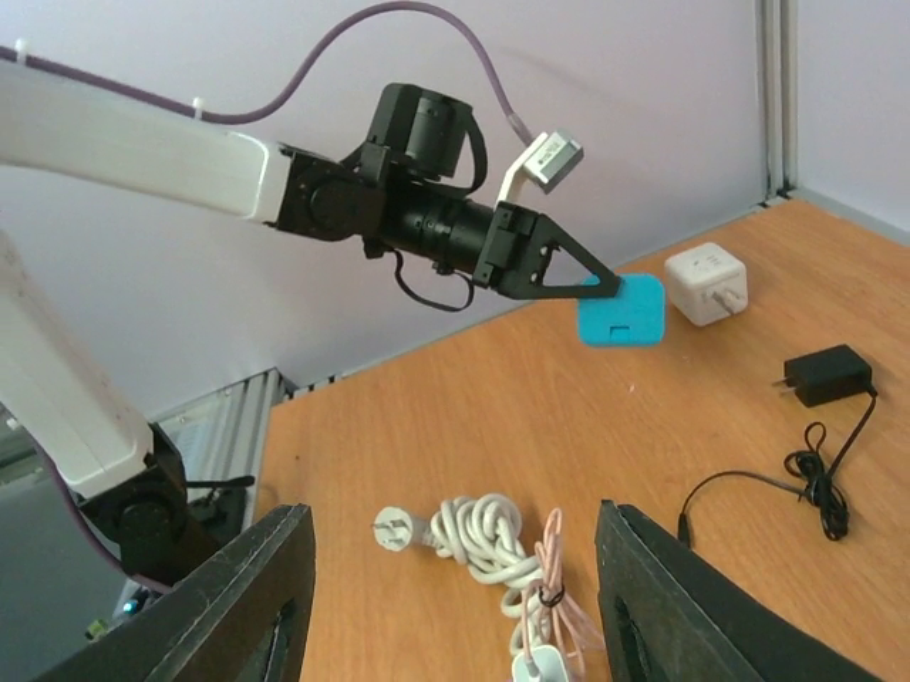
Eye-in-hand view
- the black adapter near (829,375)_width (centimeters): 4
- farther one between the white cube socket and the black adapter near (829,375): white cube socket
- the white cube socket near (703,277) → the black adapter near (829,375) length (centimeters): 14
